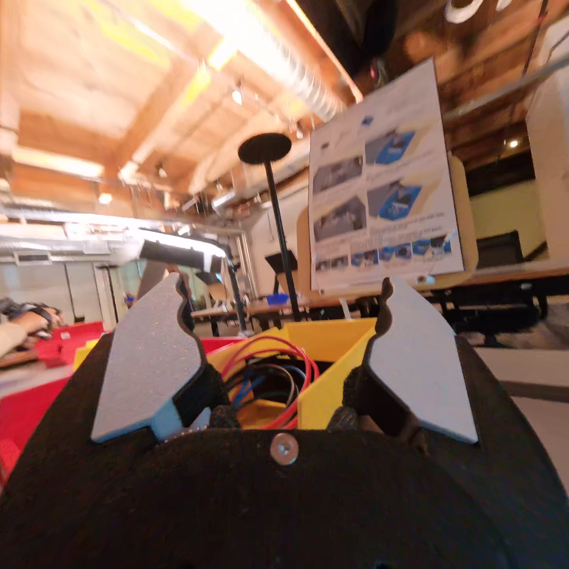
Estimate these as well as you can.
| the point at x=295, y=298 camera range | 179 centimeters |
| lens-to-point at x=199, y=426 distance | 16 centimeters |
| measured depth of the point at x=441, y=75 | 318 centimeters |
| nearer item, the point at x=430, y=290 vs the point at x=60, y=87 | the point at x=430, y=290 |
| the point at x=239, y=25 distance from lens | 161 centimeters |
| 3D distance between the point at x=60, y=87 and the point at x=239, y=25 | 240 centimeters |
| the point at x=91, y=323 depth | 165 centimeters |
